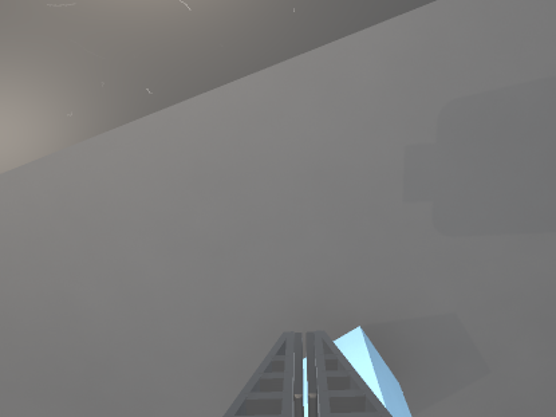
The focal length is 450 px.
<question>Quick one: gripper-relative move to the surface at (256, 157), all three components in centimeters?</question>
<answer>left 1.9 cm, up 2.7 cm, forward 9.3 cm</answer>
<question>How far left or right should I steer the arm to line up with the surface at (478, 323) in centimeters?</question>
<answer>right 8.6 cm</answer>
<question>What distance separates the surface at (478, 323) from the camera in centimeters?</question>
<answer>22.0 cm</answer>
